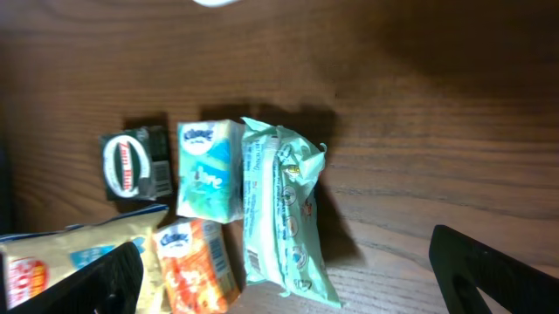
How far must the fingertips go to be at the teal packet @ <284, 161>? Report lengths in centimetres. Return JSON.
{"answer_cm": 8.3}

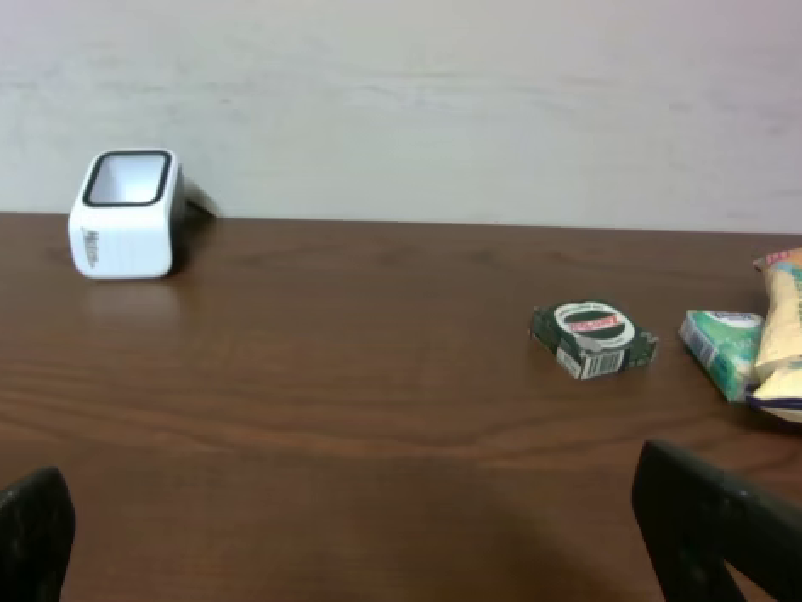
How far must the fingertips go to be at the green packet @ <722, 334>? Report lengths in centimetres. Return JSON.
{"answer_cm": 38.9}

